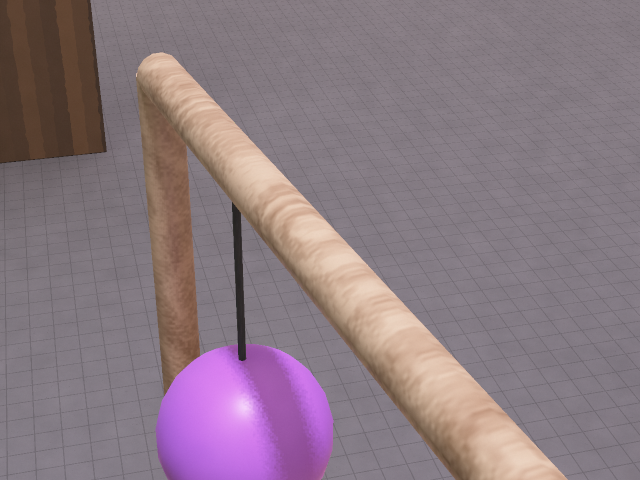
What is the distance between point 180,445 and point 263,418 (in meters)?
0.027

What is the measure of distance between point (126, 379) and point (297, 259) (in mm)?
1737

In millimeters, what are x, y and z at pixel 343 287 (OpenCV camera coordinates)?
(5, 10, 223)

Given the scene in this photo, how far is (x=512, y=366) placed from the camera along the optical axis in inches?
77.21

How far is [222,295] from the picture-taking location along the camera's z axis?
2160mm

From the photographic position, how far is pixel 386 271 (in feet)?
7.361

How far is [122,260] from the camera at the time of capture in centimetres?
227.5

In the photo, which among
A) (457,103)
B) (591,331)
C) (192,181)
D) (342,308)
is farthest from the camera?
(457,103)

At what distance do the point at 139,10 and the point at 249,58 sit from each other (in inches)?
24.58

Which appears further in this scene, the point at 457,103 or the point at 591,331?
the point at 457,103

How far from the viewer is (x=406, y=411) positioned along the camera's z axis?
199mm

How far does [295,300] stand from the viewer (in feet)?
7.042

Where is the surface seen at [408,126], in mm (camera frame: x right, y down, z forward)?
(244, -312, 2885)

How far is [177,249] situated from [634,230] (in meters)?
2.173

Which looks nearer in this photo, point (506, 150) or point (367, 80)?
point (506, 150)

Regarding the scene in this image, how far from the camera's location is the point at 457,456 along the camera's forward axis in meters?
0.184

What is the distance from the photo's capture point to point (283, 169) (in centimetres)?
265.5

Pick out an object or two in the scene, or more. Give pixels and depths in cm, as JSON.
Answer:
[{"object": "ball", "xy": [244, 419], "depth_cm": 30.9}]
